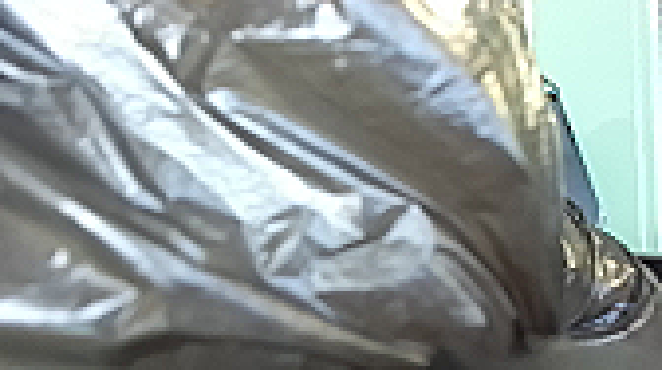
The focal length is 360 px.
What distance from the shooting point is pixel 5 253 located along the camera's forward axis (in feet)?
0.30

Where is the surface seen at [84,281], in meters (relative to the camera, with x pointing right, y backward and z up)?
(-0.064, -0.093, -0.025)

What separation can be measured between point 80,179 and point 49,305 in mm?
35

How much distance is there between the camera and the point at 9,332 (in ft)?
0.28

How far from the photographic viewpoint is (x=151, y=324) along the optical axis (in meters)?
0.10

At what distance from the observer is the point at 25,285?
0.09 metres

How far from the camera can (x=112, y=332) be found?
9.2 centimetres

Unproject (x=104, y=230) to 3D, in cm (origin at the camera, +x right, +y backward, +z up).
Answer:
(-6.3, -9.9, -1.3)

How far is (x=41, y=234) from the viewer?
0.09 m

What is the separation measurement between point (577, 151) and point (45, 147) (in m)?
0.87

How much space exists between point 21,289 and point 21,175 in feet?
0.10

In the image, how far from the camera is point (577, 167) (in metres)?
0.72

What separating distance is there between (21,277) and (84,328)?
0.02 metres

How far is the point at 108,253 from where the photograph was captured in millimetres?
97
